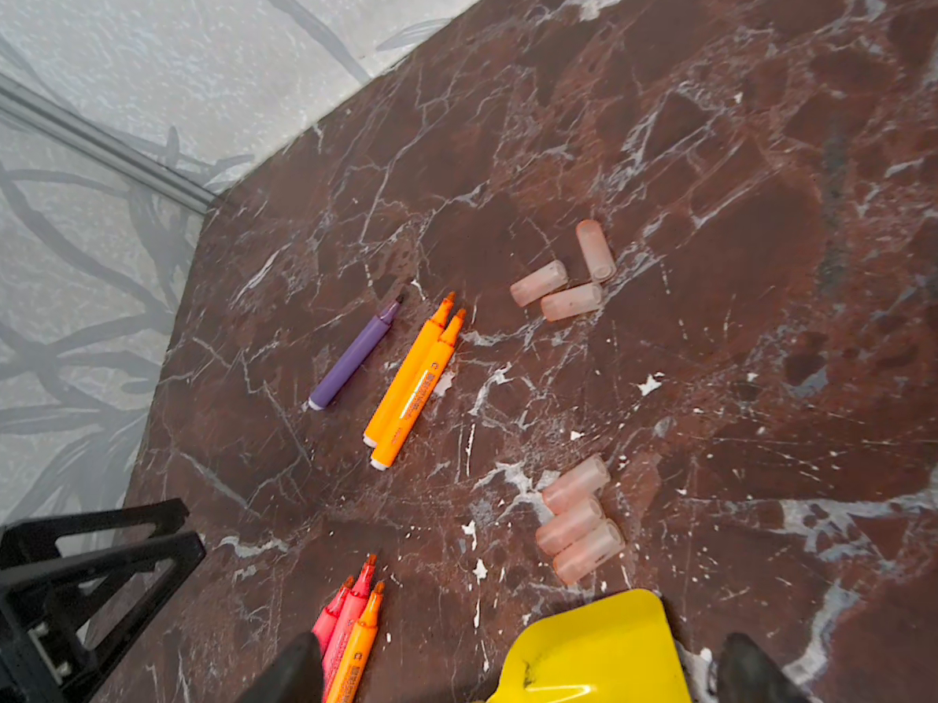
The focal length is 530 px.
From the camera's perspective, is 'to the left of the orange pen located at (378, 429)' a wrong description of where the pale pink pen cap located at (582, 517) is?
=> yes
When rendering a z-buffer whose values increase with distance from the camera, which has the larger value, the pale pink pen cap located at (582, 517) or the purple pen located at (383, 318)?
=> the purple pen
Facing the camera, which way do I nudge the purple pen located at (383, 318) so it gets nearer the pale pink pen cap located at (582, 517), my left or right?
=> left
If a printer prints this photo starting from its bottom edge, which of the orange pen located at (378, 429) or the purple pen located at (383, 318) gets printed first?
=> the orange pen
